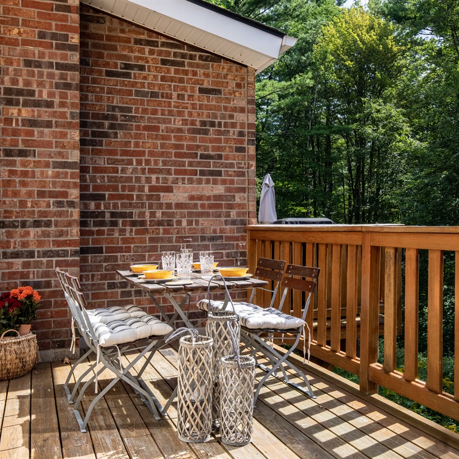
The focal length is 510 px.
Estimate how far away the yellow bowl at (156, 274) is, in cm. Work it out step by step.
Edge pixels: (143, 274), (173, 273)
Actual span ≈ 19.2 cm
Span in pixels = √((173 − 143)² + (274 − 273)²) = 30 px
Depth = focal length × actual span ÷ span in pixels = 510 × 19.2 ÷ 30 = 326.4 cm
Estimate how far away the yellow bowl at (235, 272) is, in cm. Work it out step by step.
Edge pixels: (217, 270), (248, 270)
Actual span ≈ 20.9 cm
Span in pixels = 248 − 217 = 31 px
Depth = focal length × actual span ÷ span in pixels = 510 × 20.9 ÷ 31 = 343.8 cm
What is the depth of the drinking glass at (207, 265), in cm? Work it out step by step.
Edge pixels: (206, 251), (206, 279)
Actual span ≈ 18.9 cm
Span in pixels = 279 − 251 = 28 px
Depth = focal length × actual span ÷ span in pixels = 510 × 18.9 ÷ 28 = 344.2 cm
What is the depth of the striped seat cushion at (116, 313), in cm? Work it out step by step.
Edge pixels: (88, 317), (143, 310)
Actual span ≈ 36.2 cm
Span in pixels = √((143 − 88)² + (317 − 310)²) = 55 px
Depth = focal length × actual span ÷ span in pixels = 510 × 36.2 ÷ 55 = 335.7 cm
